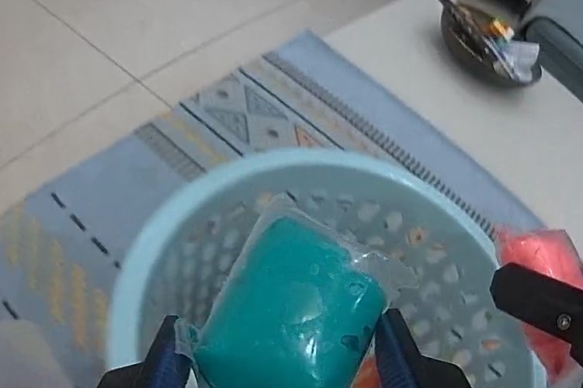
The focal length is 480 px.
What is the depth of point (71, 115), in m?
1.07
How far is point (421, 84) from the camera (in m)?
0.85
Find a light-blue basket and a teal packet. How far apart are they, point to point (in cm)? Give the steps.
Light-blue basket: at (161, 253), depth ≈ 24.4 cm
Teal packet: at (289, 342), depth ≈ 10.6 cm
Offset across the image ≈ 6.6 cm
Depth offset = 24.4 - 10.6 = 13.8 cm
Straight-line distance = √(offset across the image² + depth offset²) = √(6.6² + 13.8²) = 15.3 cm
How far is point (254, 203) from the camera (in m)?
0.31
